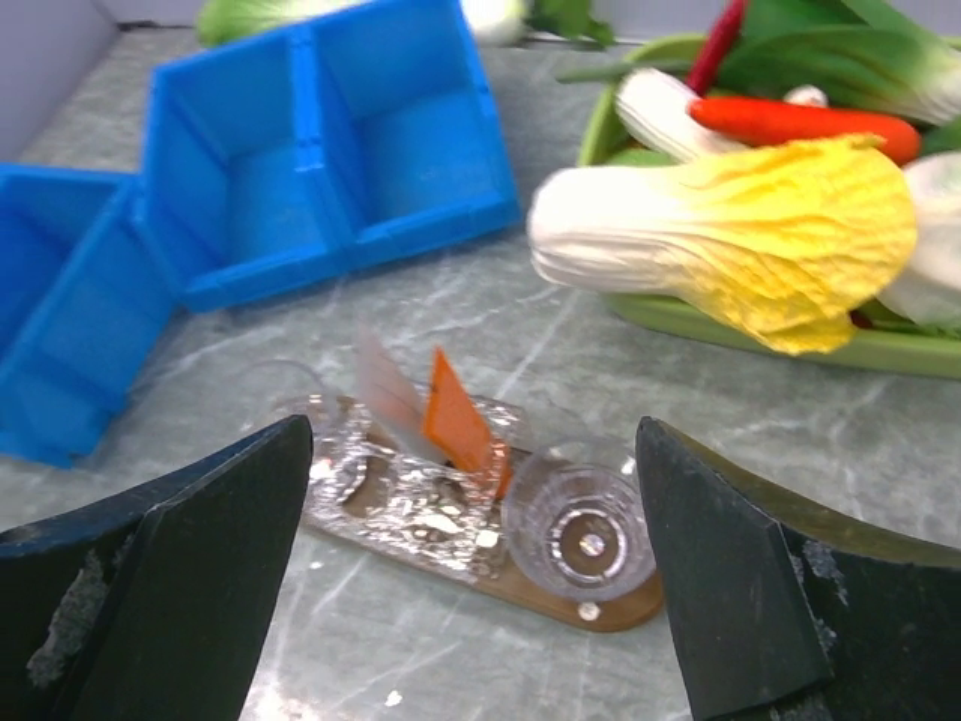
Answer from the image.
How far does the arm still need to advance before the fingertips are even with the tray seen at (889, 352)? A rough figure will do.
16 centimeters
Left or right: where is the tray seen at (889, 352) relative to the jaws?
right
